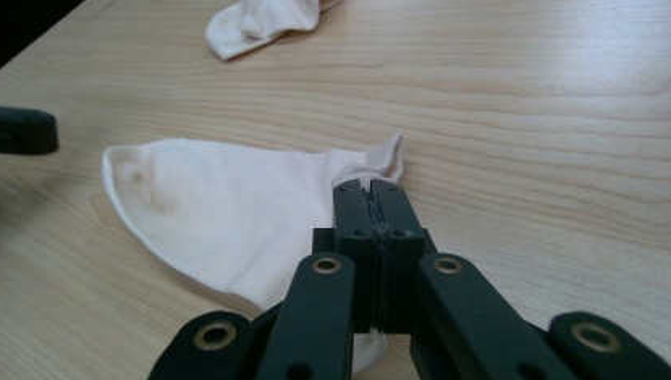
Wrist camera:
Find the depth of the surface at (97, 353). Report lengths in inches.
About 5.9 inches.
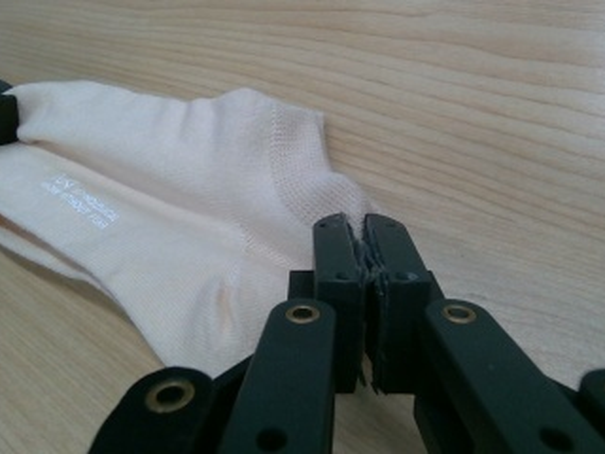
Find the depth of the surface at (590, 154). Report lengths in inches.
About 4.6 inches.
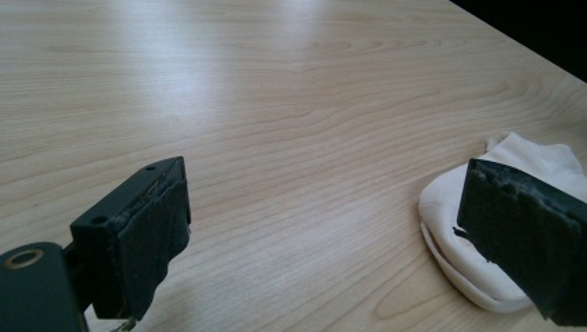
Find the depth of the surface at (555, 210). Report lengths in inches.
About 2.5 inches.
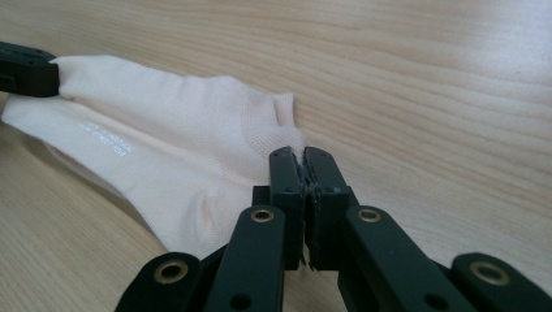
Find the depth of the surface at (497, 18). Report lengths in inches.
About 6.3 inches.
